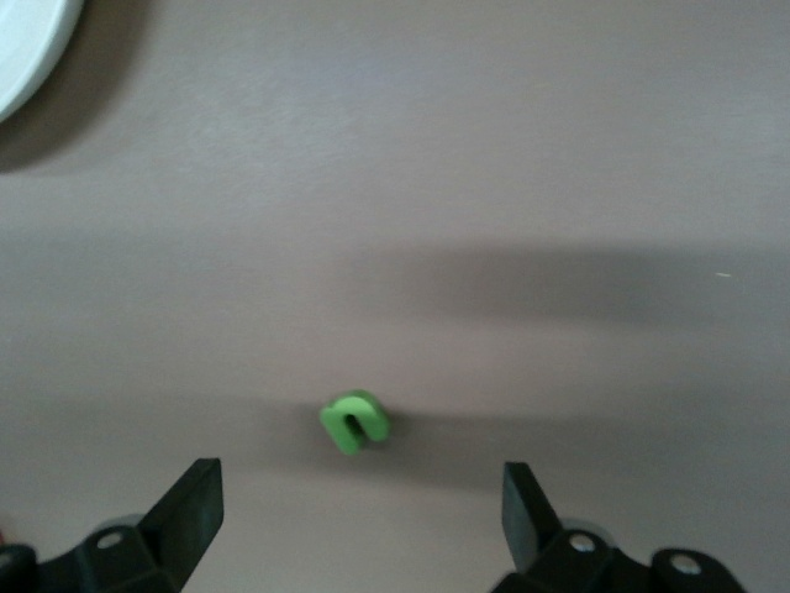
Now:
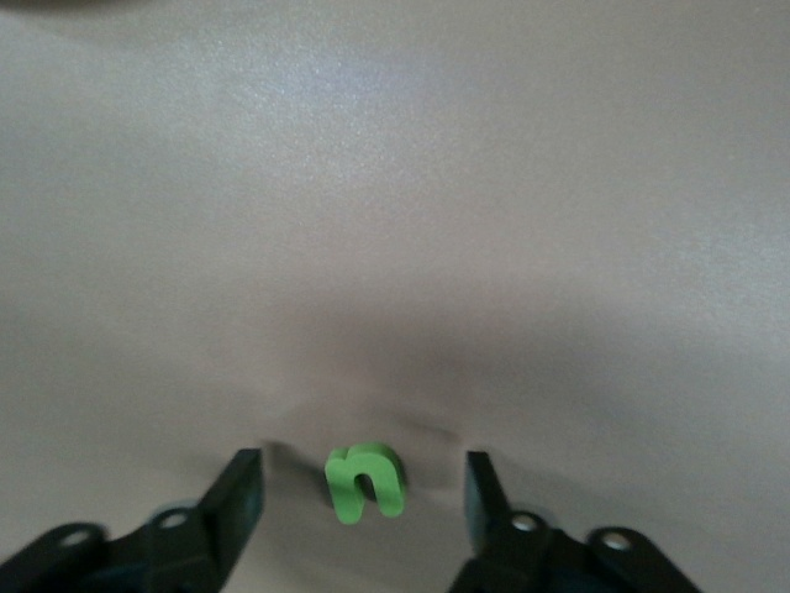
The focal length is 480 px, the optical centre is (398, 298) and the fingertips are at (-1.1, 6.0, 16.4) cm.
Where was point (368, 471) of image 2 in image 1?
[352, 413]
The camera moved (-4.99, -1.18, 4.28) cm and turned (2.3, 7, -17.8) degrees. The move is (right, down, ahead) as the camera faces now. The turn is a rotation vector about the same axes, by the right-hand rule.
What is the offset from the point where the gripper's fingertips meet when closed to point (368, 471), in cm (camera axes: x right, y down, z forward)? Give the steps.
In image 1: (352, 413)
Lens distortion: small
Without the rotation = (352, 413) rotated by (-2.3, -7, 17.8) degrees = (255, 407)
Shift in x = 255 - 368 = -113 px
Pixels from centre = 255 - 398 = -143 px
Depth = (focal length * move right - pixels from centre * move ahead) / shift = (480 * (-4.99) - (-143) * 4.28) / (-113) = (-2395.2 - (-612.04)) / (-113) = -1783.16 / (-113) = 15.8 cm
Right of the camera = (x - centre x) * depth / focal length = (368 - 398) * 15.8 / 480 = -1.0 cm
Down from the camera = (y - centre y) * depth / focal length = (471 - 298) * 15.8 / 480 = 5.7 cm
From the fingertips = (right, down, depth) - fingertips = (-1.0, 5.7, 15.8) - (-1.1, 6.0, 16.4) = (0.1, -0.3, -0.6) cm
Between the fingers? yes
